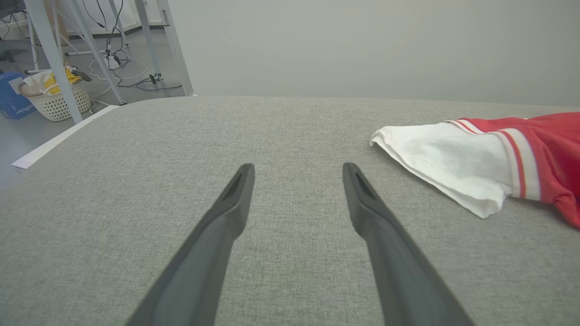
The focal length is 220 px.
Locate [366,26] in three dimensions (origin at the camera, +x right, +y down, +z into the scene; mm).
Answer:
(172, -286, 482)

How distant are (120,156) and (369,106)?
327 mm

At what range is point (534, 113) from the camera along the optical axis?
31.4cm

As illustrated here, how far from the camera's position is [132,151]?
248 millimetres

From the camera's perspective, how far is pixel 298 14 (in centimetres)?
48.1

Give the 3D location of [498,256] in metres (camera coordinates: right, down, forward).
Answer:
(0.145, 0.070, 0.145)

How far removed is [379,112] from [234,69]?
42.0 centimetres

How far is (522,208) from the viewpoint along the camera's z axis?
172 mm

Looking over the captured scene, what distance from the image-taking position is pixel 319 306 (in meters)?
0.129

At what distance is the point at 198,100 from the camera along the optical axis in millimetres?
364

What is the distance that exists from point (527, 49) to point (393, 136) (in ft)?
1.776

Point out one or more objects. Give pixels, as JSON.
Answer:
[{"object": "floor", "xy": [27, 131]}]

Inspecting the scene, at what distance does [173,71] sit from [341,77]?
4.439 feet

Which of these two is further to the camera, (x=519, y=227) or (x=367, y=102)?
(x=367, y=102)

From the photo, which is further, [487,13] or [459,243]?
[487,13]

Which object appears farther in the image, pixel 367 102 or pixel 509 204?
pixel 367 102

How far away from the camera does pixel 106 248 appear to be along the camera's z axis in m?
0.159

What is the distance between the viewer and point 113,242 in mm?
163
